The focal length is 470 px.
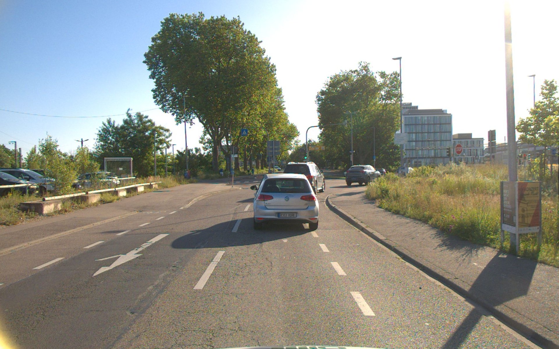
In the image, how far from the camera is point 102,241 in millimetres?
10905

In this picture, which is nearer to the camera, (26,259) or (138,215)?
(26,259)

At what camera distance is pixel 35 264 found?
27.4 ft

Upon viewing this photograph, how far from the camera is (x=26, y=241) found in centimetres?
1128

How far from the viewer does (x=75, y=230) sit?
531 inches

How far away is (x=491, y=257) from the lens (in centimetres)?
802

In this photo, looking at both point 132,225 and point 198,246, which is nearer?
point 198,246

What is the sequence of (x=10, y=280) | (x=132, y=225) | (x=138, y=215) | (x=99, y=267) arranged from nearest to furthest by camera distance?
1. (x=10, y=280)
2. (x=99, y=267)
3. (x=132, y=225)
4. (x=138, y=215)

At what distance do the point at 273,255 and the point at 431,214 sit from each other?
6502mm

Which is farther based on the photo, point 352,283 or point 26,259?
point 26,259

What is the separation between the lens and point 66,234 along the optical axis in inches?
500

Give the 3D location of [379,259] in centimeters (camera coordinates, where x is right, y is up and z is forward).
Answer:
(172, -152, 848)

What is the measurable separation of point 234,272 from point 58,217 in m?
12.4

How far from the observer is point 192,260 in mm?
8044

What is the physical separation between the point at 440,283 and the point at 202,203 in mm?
17297

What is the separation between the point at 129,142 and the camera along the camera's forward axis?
4473cm

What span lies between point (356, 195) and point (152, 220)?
11.5 metres

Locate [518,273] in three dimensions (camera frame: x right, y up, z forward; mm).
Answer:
(3353, -1386, 6732)

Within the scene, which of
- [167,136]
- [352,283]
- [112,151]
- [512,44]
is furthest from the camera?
[167,136]

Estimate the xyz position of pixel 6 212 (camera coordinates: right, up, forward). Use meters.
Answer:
(-9.28, -1.31, 15.70)

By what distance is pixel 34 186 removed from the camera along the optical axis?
2235 centimetres

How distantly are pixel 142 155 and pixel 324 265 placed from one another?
4111cm

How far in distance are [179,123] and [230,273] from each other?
6946 centimetres
